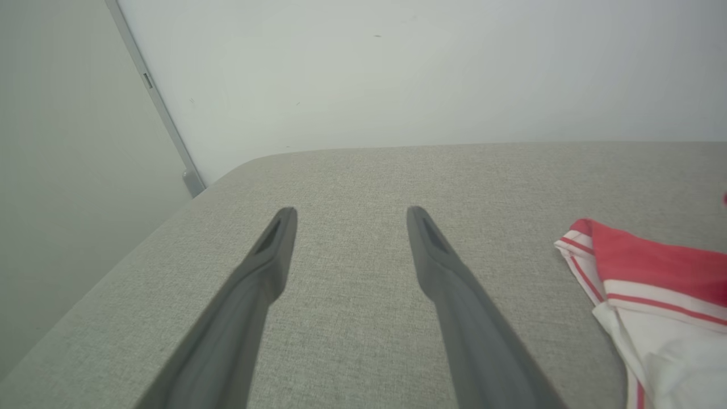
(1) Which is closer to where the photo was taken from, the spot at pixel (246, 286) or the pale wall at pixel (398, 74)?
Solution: The spot at pixel (246, 286).
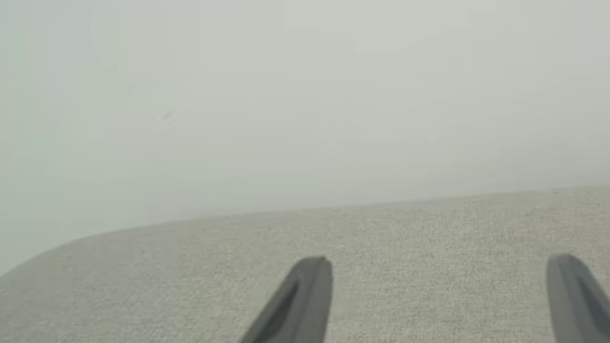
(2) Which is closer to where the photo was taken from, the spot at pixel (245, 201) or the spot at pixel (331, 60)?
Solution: The spot at pixel (331, 60).
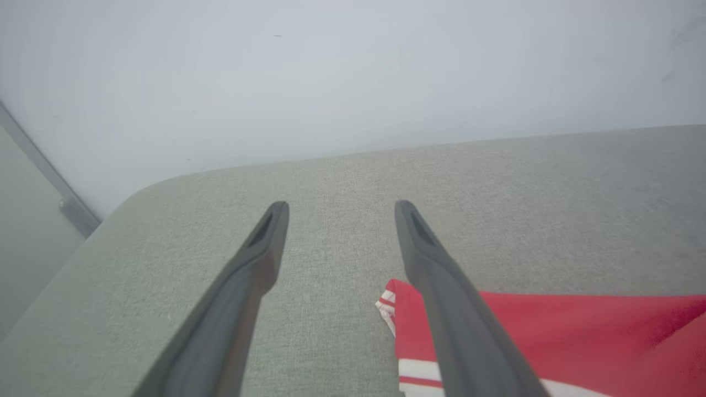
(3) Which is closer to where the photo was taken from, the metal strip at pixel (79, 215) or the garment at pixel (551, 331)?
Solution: The garment.
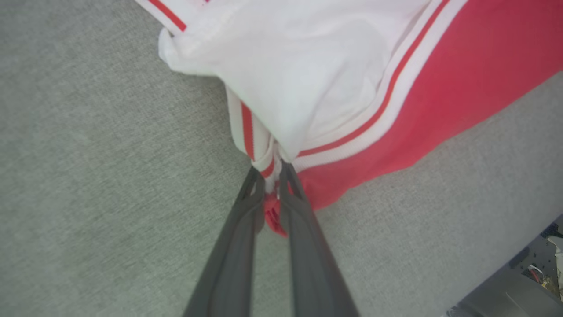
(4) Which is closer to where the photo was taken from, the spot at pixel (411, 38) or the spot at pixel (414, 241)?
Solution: The spot at pixel (411, 38).
